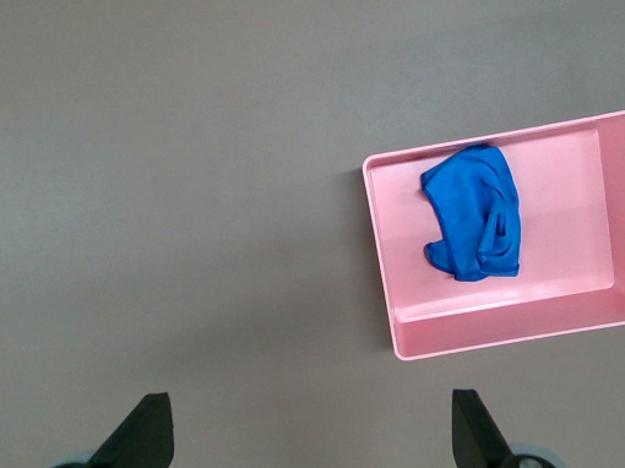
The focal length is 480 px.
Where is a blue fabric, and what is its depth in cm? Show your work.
Pixel: (469, 189)
Opposite edges: (436, 216), (517, 210)
Span in the image = √((517 − 436)² + (216 − 210)²) = 81 px
Real span ≈ 10.0 cm
Depth = focal length × real span / span in the image = 480 × 10.0 / 81 = 59.3 cm
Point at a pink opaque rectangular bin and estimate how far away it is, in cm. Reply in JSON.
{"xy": [583, 173], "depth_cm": 61.7}
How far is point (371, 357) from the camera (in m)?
0.659
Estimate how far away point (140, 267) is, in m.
0.649
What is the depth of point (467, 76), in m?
0.606
